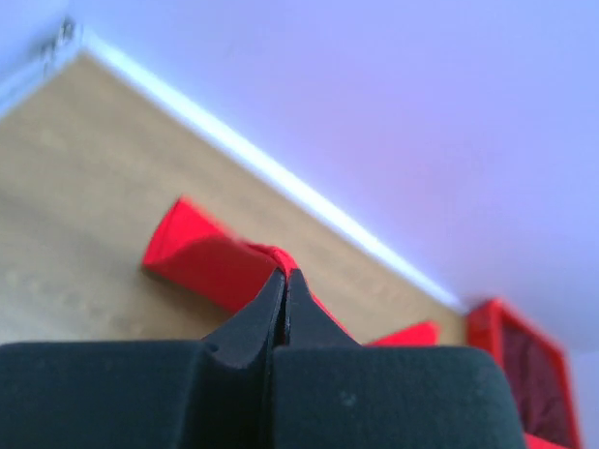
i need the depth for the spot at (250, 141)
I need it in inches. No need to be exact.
Around 25 inches.
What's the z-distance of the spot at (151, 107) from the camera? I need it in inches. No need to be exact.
Close to 22 inches.
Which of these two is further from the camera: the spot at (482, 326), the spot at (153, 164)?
It's the spot at (482, 326).
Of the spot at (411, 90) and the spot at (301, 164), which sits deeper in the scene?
The spot at (301, 164), it's more distant.
